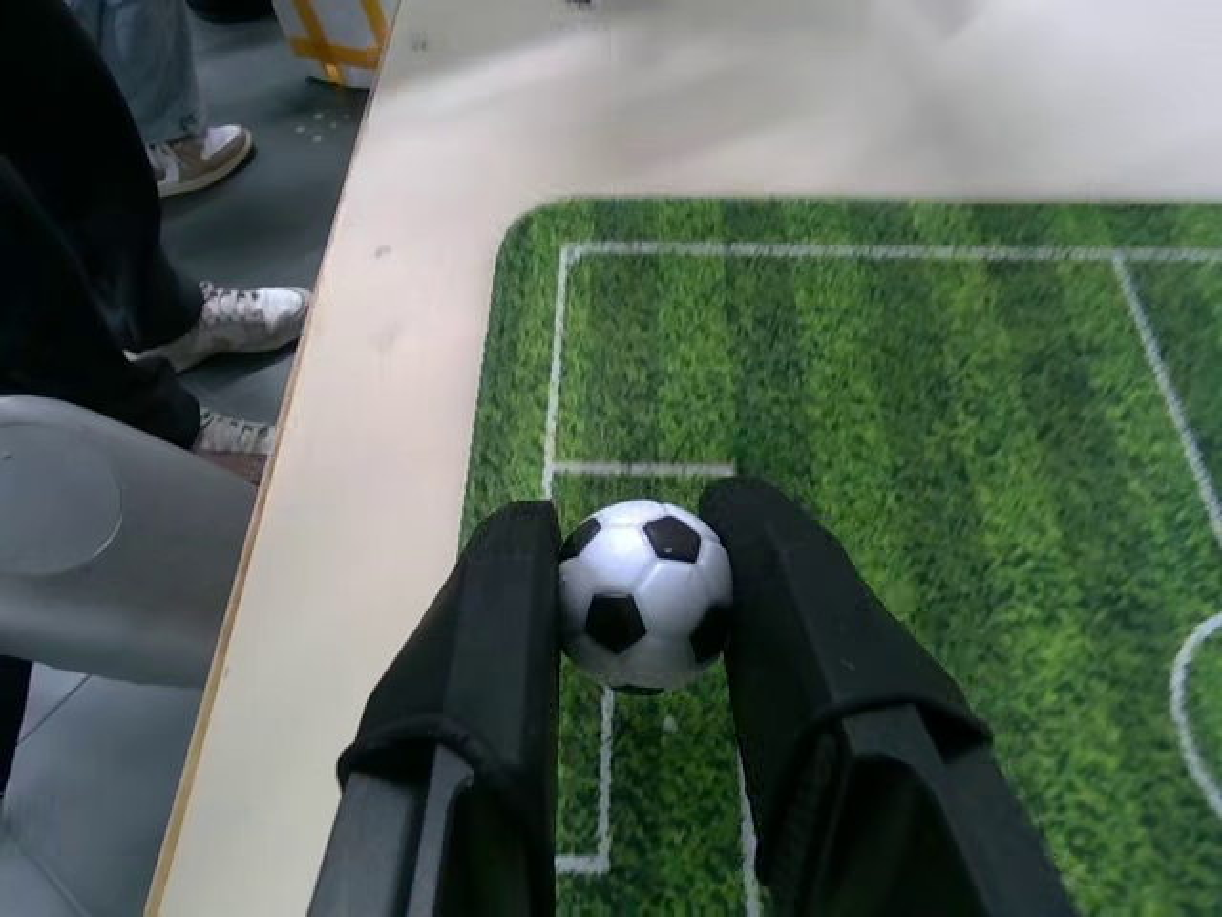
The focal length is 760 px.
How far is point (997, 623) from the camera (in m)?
0.11
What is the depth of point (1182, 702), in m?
0.11
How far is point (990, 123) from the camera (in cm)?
16.6
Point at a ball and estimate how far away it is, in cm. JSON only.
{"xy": [644, 591], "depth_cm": 7.9}
